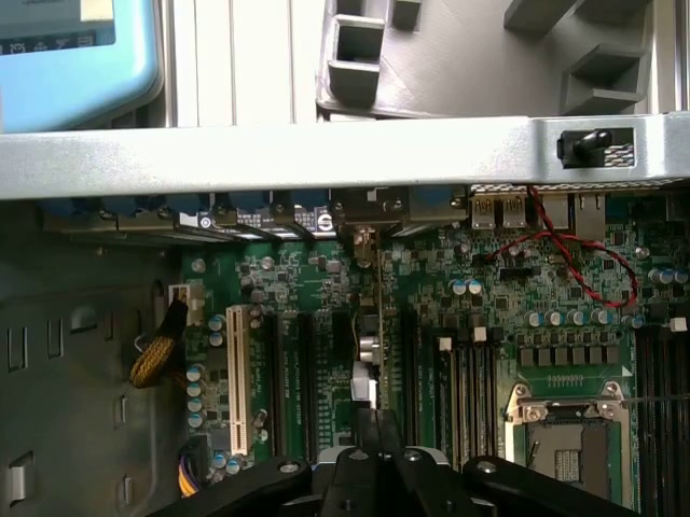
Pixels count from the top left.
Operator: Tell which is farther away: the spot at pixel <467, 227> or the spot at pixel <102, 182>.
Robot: spot at pixel <467, 227>
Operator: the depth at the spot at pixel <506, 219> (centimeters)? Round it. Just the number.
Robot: 24
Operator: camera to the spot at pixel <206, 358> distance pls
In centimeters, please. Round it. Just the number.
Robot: 25
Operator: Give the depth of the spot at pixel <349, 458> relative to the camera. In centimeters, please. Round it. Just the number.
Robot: 11
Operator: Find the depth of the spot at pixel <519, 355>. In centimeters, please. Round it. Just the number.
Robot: 26
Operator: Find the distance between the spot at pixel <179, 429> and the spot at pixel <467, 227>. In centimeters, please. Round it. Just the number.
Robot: 21
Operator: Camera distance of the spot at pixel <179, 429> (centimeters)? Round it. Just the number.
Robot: 26
